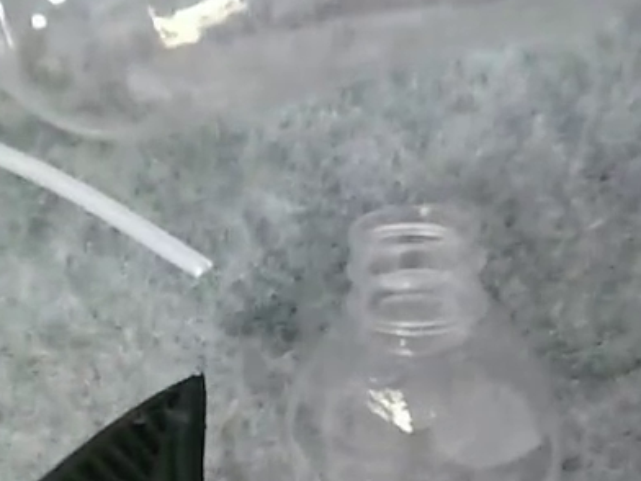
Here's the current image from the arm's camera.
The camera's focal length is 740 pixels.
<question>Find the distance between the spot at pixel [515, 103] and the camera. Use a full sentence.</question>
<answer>Looking through the camera, the spot at pixel [515, 103] is about 123 millimetres away.</answer>
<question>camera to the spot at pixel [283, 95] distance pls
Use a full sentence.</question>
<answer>The camera is separated from the spot at pixel [283, 95] by 119 millimetres.</answer>
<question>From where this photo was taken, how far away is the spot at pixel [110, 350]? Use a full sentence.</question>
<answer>The camera's distance to the spot at pixel [110, 350] comes out to 131 millimetres.</answer>
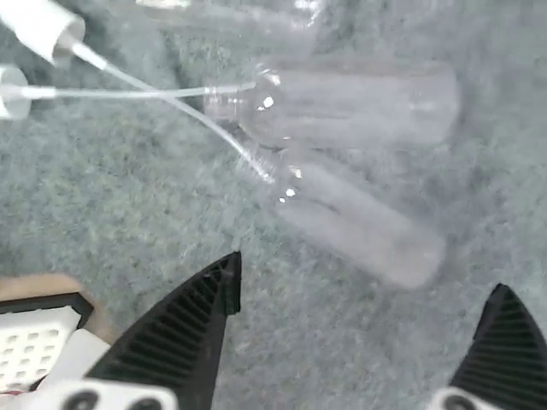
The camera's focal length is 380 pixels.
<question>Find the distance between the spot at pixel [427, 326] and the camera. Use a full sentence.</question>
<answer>Looking through the camera, the spot at pixel [427, 326] is about 255 millimetres away.</answer>
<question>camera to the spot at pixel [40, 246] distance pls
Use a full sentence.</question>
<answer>The camera is separated from the spot at pixel [40, 246] by 211 millimetres.</answer>
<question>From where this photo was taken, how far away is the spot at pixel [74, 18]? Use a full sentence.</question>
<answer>The camera's distance to the spot at pixel [74, 18] comes out to 168 millimetres.</answer>
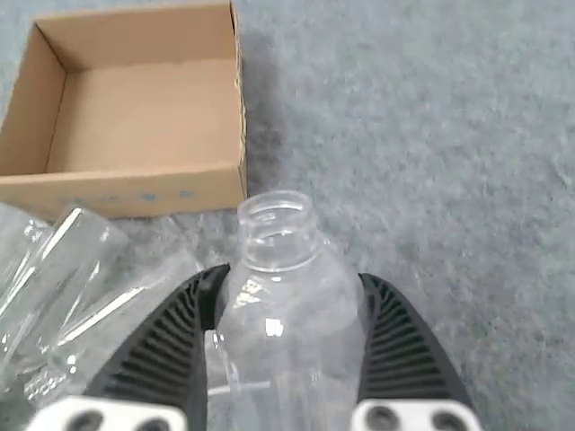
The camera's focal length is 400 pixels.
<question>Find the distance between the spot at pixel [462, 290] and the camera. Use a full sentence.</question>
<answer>Looking through the camera, the spot at pixel [462, 290] is about 263 millimetres away.</answer>
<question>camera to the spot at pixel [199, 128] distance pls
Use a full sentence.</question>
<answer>The camera is separated from the spot at pixel [199, 128] by 328 millimetres.</answer>
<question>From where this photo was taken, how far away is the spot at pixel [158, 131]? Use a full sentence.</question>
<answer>The camera's distance to the spot at pixel [158, 131] comes out to 327 millimetres.</answer>
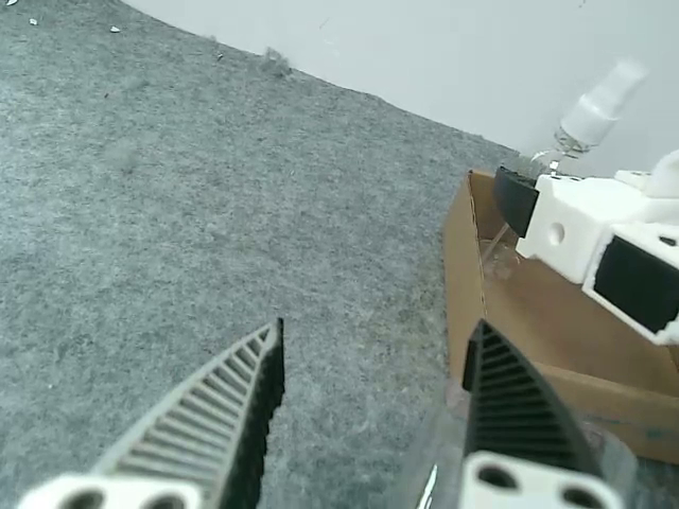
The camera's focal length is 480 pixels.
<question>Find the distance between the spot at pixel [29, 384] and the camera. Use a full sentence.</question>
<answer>Looking through the camera, the spot at pixel [29, 384] is about 207 millimetres away.</answer>
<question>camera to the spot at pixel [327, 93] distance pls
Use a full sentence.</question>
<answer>The camera is separated from the spot at pixel [327, 93] by 412 millimetres.</answer>
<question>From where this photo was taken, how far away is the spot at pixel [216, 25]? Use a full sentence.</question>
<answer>The camera's distance to the spot at pixel [216, 25] comes out to 479 millimetres.</answer>
